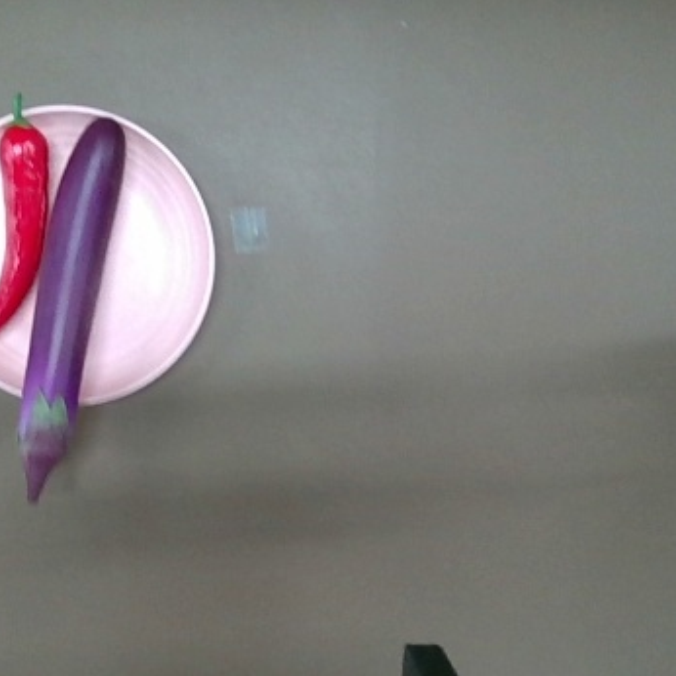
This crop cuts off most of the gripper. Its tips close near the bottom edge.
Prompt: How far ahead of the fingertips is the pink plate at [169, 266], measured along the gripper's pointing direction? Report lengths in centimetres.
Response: 37.3

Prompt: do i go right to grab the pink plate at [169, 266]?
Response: Nope.

